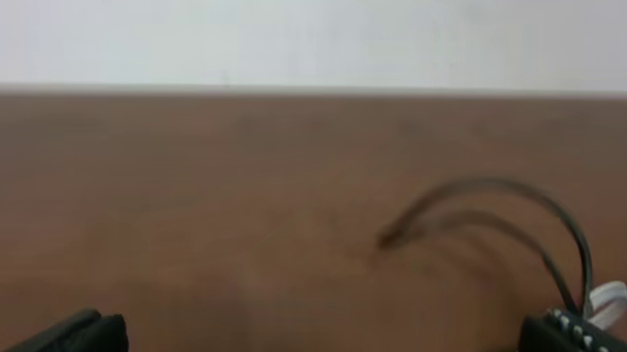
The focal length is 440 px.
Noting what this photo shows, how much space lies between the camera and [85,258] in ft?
1.098

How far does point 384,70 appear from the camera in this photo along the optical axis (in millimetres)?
611

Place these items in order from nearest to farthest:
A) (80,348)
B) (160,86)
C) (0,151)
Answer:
(80,348)
(0,151)
(160,86)

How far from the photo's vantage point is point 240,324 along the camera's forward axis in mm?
290

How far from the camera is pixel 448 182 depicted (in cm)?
44.1

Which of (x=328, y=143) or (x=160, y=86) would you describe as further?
(x=160, y=86)

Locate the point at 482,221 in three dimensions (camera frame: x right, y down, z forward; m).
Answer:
(0.153, 0.041, 0.391)

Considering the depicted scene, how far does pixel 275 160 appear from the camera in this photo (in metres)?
0.460

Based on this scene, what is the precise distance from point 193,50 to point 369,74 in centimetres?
24.0

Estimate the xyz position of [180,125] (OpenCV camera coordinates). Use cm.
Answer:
(-15.5, -5.9, 51.6)

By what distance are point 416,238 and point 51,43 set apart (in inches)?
20.12

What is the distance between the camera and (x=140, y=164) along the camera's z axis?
0.445 metres

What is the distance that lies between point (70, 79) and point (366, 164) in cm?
41.5

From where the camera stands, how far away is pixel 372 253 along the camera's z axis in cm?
35.1

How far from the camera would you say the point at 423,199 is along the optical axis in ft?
1.355

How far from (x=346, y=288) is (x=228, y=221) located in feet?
0.399

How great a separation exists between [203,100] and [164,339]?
0.362m

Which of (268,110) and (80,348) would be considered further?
(268,110)

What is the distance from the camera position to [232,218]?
0.380 meters

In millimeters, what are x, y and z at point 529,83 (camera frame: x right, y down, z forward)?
(320, -137, 638)

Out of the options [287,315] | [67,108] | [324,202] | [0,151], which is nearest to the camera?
[287,315]

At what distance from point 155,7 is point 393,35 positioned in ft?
1.003

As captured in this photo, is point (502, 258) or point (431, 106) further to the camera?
point (431, 106)
